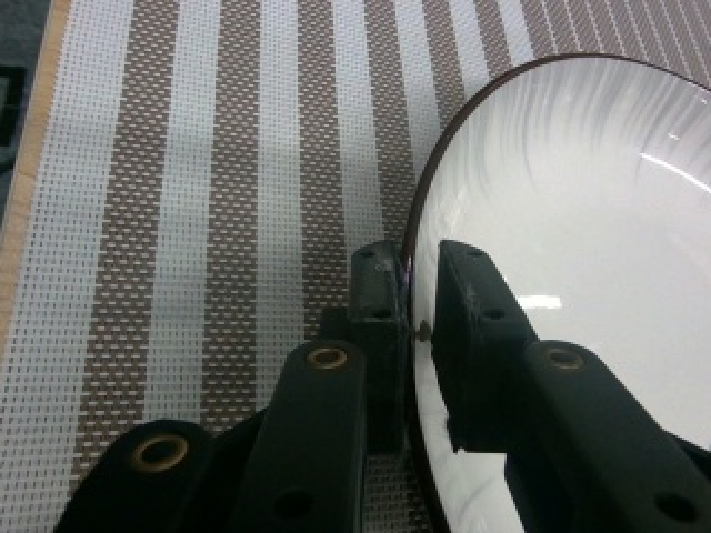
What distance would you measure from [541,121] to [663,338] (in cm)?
7.6

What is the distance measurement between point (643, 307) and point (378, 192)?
0.291 feet

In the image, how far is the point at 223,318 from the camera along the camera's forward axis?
0.363 ft

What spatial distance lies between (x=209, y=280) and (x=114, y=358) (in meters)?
0.026

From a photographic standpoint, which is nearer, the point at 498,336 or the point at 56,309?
the point at 498,336

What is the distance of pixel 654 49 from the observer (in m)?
0.209

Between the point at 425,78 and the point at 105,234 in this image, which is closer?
the point at 105,234

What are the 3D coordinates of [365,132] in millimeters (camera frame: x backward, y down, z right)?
(-143, -40, 3)

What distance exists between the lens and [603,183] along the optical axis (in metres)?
0.154

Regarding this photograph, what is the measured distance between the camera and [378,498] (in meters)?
0.105

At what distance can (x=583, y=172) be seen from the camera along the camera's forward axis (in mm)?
150

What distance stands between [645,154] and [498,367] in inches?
4.90

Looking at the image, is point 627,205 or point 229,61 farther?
point 627,205

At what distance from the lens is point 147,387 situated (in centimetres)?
10.1

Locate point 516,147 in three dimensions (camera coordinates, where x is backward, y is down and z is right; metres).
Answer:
(-0.132, -0.033, 0.045)

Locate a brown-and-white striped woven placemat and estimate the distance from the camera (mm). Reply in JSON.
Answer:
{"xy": [223, 167], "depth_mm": 124}

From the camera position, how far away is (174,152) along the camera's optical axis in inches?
4.79

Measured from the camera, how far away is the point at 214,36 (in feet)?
0.453
